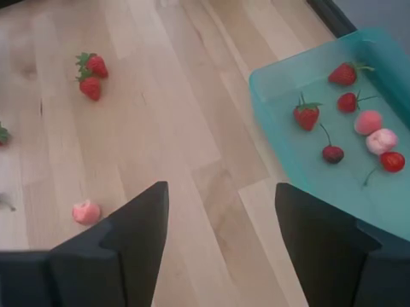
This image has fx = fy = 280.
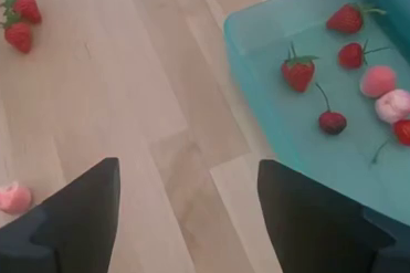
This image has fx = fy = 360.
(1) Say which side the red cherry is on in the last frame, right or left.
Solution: Right.
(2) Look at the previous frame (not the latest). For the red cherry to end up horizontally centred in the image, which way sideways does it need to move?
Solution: Left.
